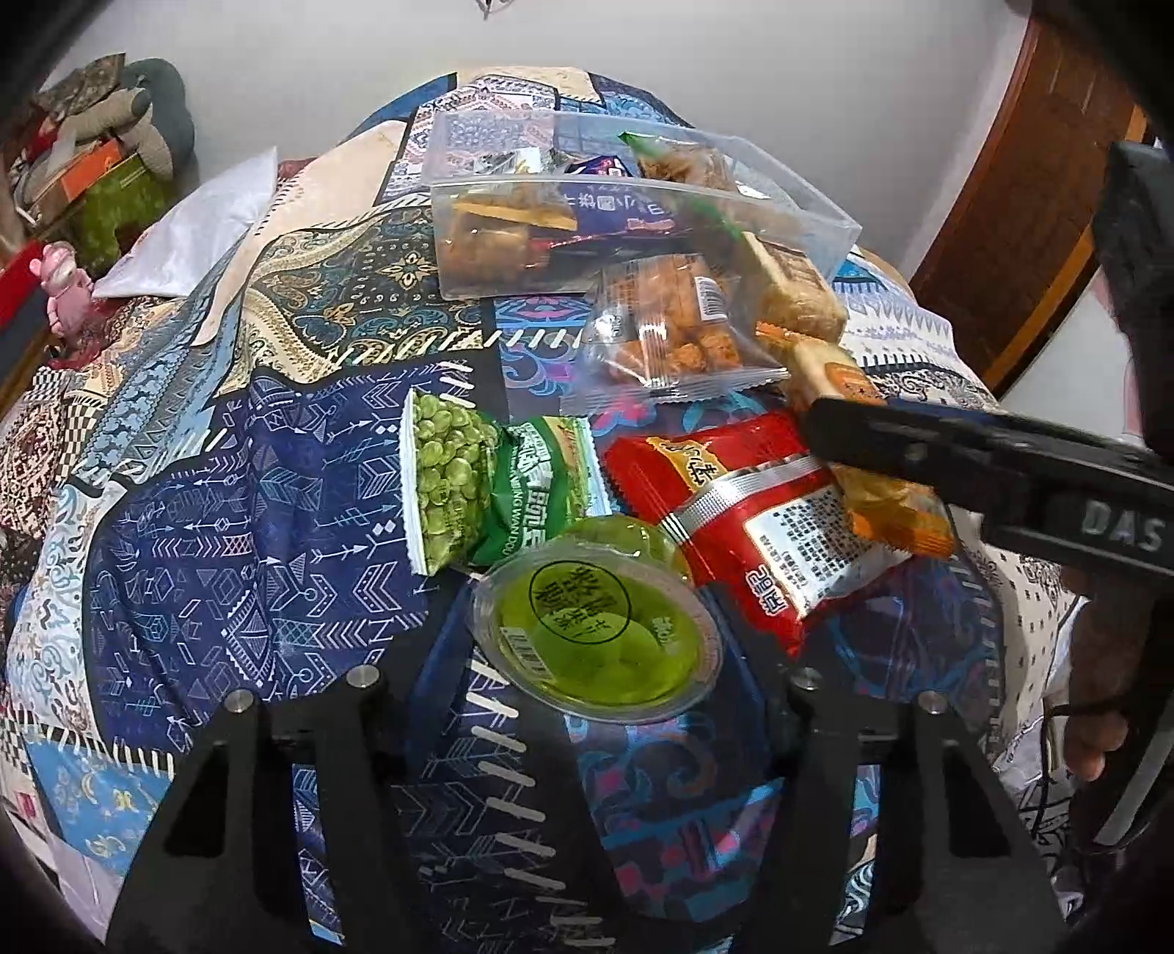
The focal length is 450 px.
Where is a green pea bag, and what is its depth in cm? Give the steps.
Pixel: (491, 492)
Edge pixels: (401, 478), (586, 511)
Size in the image = √((586 − 401)² + (511 − 478)²) = 188 px
True size ≈ 5.5 cm
Depth = focal length × true size / size in the image = 450 × 5.5 / 188 = 13.2 cm
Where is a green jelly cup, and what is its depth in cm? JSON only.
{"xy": [601, 634], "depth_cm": 10.1}
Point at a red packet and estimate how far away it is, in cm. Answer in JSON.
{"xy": [756, 514], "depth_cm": 12.2}
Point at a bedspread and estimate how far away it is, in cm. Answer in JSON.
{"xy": [226, 538], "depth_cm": 13.0}
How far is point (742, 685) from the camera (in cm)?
8.1
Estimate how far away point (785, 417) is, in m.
0.159
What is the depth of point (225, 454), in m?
0.148
